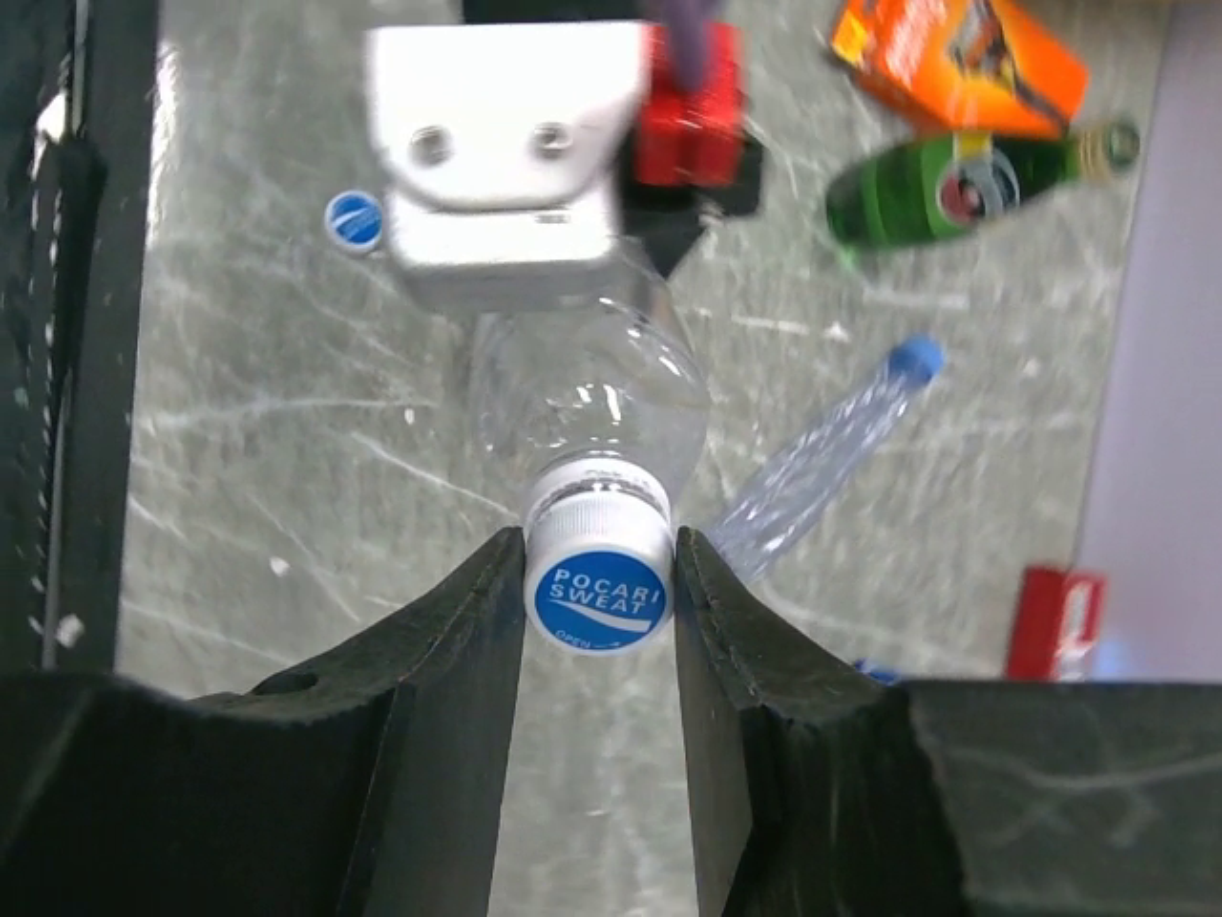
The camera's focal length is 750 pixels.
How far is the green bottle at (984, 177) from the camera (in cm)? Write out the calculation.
Physical span: about 18.7 cm
Edge pixels: (828, 212), (1139, 144)
Span in pixels = sqrt((1139 - 828)^2 + (212 - 144)^2) = 318 px
Distance from the camera = focal length * physical span / span in pixels = 750 * 18.7 / 318 = 44.1 cm
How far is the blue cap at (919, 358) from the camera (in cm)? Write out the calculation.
Physical span: about 3.4 cm
Edge pixels: (894, 348), (939, 367)
Span in pixels = sqrt((939 - 894)^2 + (367 - 348)^2) = 49 px
Distance from the camera = focal length * physical span / span in pixels = 750 * 3.4 / 49 = 52.0 cm
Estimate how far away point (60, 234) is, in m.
0.35
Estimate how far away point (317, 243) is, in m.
0.39
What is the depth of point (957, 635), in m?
0.61
